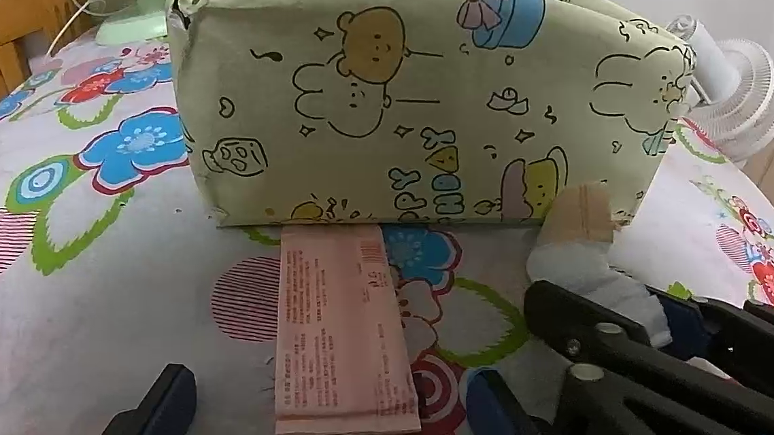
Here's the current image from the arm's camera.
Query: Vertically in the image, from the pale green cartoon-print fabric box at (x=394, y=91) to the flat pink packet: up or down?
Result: down
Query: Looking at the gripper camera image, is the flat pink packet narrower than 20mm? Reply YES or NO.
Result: NO
